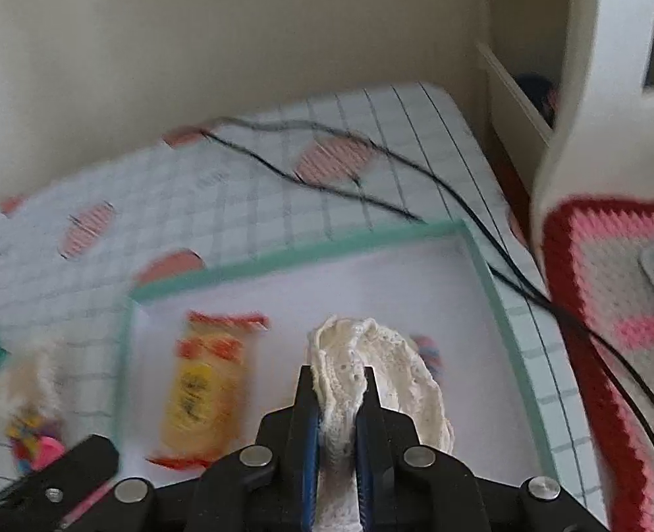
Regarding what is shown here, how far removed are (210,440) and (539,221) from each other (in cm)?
22.9

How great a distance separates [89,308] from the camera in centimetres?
27.7

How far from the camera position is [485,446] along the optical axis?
0.558 ft

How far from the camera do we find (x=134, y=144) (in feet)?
1.452

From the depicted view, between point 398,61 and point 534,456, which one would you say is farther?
point 398,61

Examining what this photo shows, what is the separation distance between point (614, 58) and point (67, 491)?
287 millimetres

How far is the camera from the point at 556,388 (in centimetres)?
19.0

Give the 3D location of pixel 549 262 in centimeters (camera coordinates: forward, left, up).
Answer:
(22.9, -14.0, 0.3)

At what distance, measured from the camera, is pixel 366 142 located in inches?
12.28

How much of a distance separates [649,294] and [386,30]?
0.332m

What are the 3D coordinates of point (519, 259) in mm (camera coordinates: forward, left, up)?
(239, -122, 4)

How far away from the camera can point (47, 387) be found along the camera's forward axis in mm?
225

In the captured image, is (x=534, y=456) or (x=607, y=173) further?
(x=607, y=173)

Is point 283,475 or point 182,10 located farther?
point 182,10

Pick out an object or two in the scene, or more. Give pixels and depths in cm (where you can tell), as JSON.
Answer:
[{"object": "snack packet", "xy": [206, 387], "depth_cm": 19.8}, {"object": "white shelf", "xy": [621, 37], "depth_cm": 12.6}, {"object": "small colourful band", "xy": [430, 354]}, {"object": "cream lace scrunchie", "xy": [390, 374]}]

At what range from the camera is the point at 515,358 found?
18.4 centimetres

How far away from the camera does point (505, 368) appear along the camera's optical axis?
0.188m

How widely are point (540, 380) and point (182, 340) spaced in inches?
7.90
